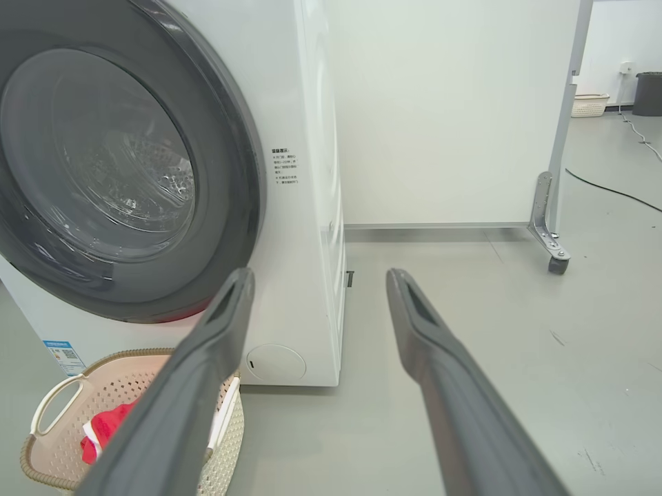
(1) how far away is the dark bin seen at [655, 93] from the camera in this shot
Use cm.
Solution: 257.6 centimetres
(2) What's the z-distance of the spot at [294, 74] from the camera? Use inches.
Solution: 14.9 inches
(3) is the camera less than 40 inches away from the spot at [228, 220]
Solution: yes
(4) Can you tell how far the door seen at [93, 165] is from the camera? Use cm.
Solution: 47.3 centimetres
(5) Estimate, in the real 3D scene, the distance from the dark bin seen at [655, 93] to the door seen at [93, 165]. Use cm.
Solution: 356.2 centimetres
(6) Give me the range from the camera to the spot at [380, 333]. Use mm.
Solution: 791 millimetres
